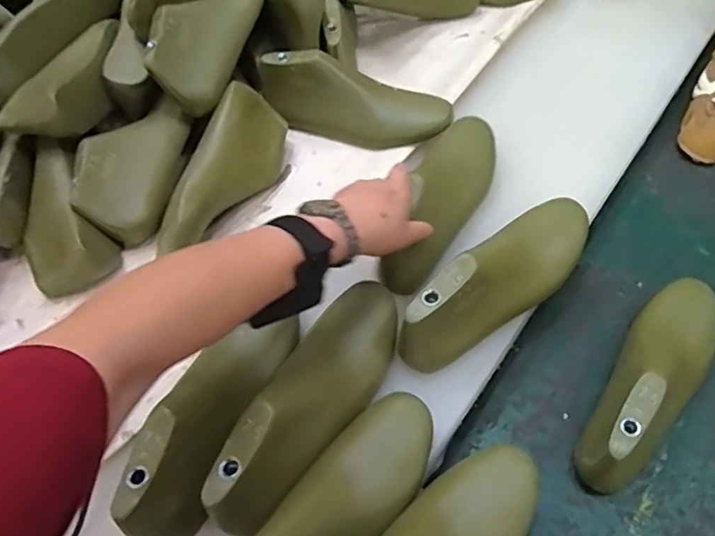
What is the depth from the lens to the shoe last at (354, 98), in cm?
66.8
